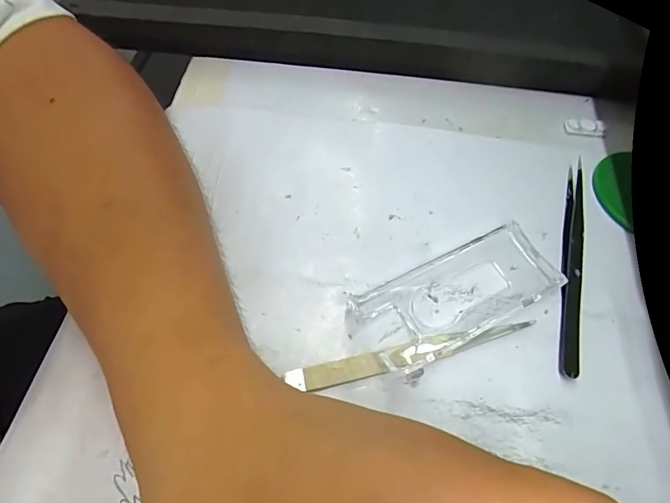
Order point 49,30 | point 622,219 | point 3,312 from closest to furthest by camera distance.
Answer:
point 49,30 < point 622,219 < point 3,312

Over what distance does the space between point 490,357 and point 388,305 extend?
55 mm

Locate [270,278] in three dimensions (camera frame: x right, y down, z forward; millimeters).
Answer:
(-34, 14, 220)

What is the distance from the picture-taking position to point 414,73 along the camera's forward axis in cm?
30.1

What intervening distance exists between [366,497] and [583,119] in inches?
11.85

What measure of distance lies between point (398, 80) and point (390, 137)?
62mm

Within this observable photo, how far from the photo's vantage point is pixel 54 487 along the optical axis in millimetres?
167

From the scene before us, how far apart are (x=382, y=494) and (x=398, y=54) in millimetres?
278

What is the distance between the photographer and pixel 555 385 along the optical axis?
20.1cm

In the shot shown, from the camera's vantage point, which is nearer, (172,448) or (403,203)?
(172,448)

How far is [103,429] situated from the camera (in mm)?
179

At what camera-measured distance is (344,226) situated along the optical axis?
0.23m

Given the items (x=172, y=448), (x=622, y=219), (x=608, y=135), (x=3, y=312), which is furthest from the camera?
(x=3, y=312)

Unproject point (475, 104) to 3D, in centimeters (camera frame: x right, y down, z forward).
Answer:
(9.8, -10.3, 29.7)

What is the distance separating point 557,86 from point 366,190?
0.17m

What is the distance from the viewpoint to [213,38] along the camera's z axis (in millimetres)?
278

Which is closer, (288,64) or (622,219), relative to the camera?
(622,219)

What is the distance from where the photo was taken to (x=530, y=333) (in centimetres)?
21.1

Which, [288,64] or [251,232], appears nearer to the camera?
[251,232]

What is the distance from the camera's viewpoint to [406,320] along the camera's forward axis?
0.688 feet

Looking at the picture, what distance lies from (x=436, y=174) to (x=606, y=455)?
0.536 feet

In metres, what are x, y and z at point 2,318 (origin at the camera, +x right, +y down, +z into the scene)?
(-0.306, 0.062, 0.389)

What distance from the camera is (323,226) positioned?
0.771ft
